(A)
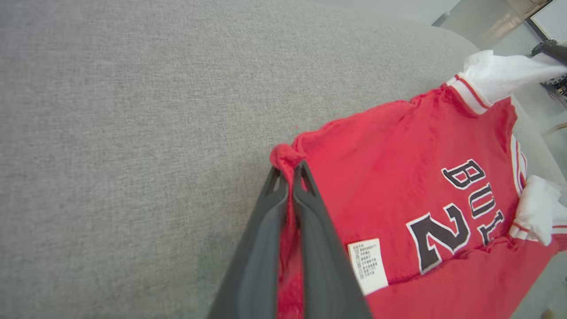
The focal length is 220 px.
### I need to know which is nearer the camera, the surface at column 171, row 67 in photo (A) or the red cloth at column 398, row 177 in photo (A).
surface at column 171, row 67 in photo (A)

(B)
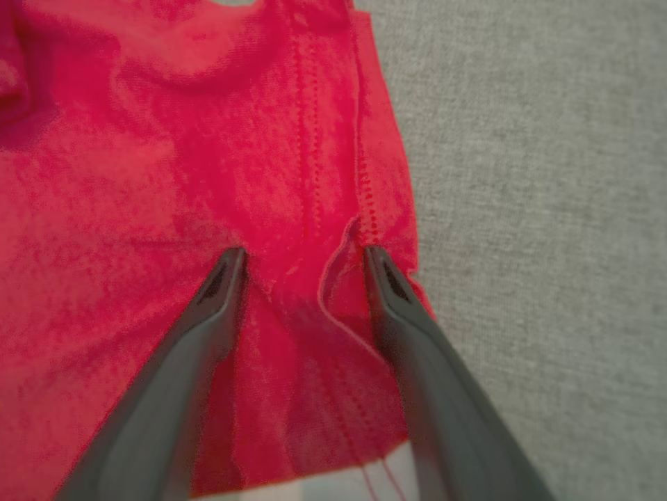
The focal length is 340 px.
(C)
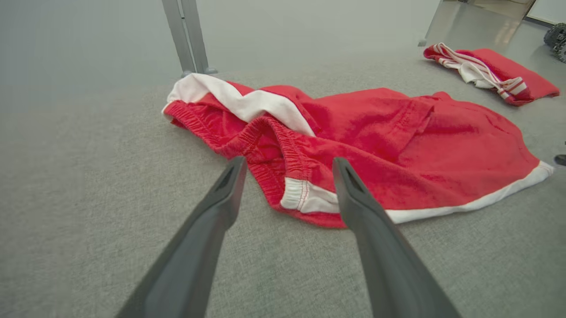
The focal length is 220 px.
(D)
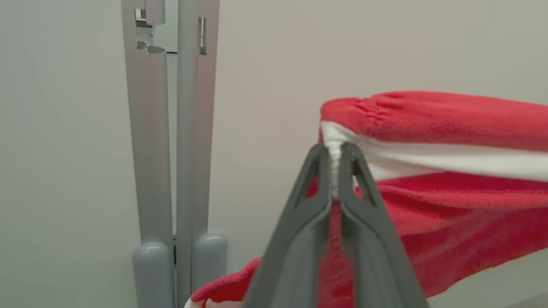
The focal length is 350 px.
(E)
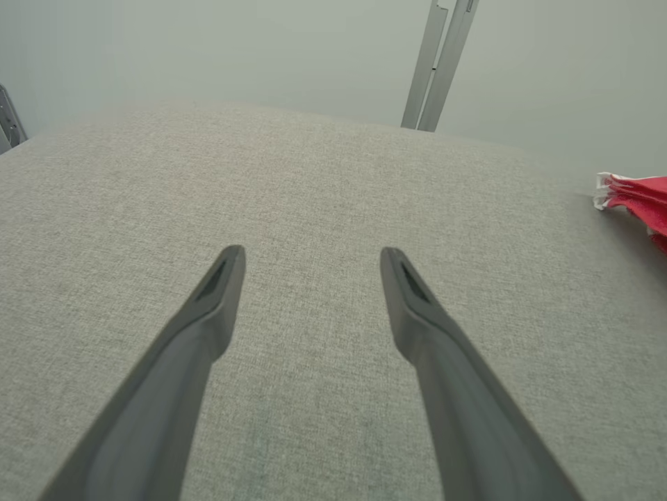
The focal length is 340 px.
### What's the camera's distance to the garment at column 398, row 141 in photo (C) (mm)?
186

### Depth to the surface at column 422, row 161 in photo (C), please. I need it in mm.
203

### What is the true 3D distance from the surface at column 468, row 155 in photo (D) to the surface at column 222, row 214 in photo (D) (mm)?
343

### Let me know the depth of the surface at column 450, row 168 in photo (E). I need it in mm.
334

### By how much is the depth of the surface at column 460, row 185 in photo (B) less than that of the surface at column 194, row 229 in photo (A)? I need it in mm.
36

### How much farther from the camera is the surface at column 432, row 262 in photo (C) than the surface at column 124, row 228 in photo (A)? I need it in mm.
35

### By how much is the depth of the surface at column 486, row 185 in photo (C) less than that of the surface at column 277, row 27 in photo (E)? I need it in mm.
451

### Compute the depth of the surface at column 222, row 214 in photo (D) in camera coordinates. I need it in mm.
434

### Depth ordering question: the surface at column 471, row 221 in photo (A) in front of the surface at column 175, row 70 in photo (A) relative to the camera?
no

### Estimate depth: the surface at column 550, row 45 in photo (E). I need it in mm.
608

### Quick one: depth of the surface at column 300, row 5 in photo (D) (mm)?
328

